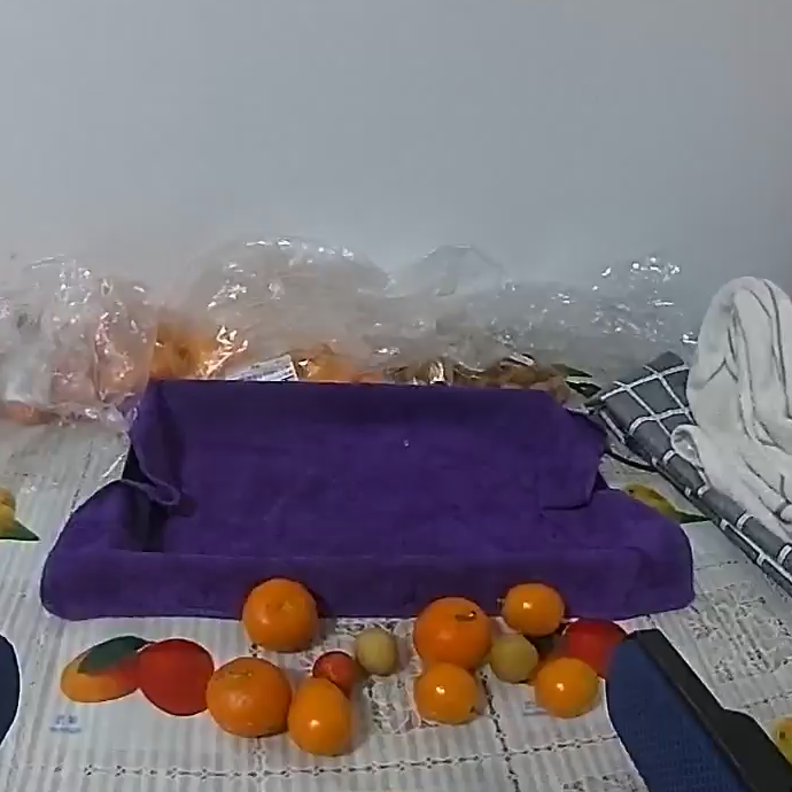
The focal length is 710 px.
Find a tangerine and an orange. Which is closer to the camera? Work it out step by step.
Tangerine: pixel (246, 696), depth: about 32.1 cm
Orange: pixel (450, 633), depth: about 35.6 cm
Compare the depths: 32.1 < 35.6
Closer: tangerine
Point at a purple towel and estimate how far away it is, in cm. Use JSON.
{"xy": [386, 498], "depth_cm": 49.3}
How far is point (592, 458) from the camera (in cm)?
49.0
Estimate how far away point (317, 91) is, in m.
0.56
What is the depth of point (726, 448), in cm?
48.3
